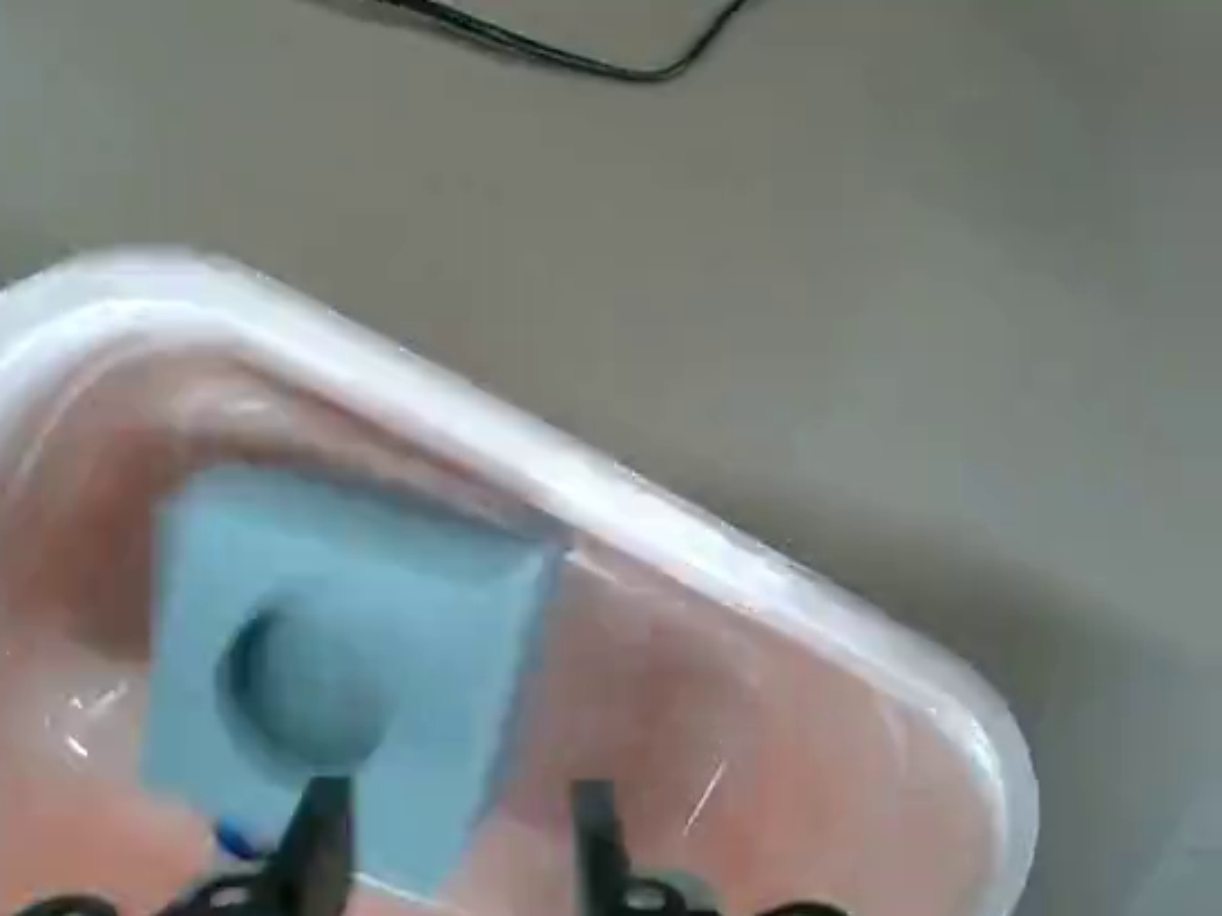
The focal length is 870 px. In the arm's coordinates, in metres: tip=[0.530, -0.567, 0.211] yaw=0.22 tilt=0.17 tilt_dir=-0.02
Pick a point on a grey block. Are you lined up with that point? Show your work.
Grey block: at (340, 664)
Where the gripper would land: (430, 651)
Offset right in the image ≈ -0.027 m
Offset up in the image ≈ -0.006 m
Image right, in the arm's axes = (cos(yaw), sin(yaw)) = (cos(0.22), sin(0.22)) = (0.976, 0.218)
Image up, in the arm's axes = (-sin(yaw), cos(yaw)) = (-0.218, 0.976)
Move = offset right × image right + offset up × image up = -0.027 × (0.976, 0.218) + (-0.006) × (-0.218, 0.976) = (-0.025, -0.012) m
Goal = tip + move = (0.530, -0.567) + (-0.025, -0.012) = (0.505, -0.579) m
Length of the move = √((-0.025)² + (-0.012)²) = 0.028 m
Lined up (within 0.02 m)? 0.028 ≥ 0.02, so no
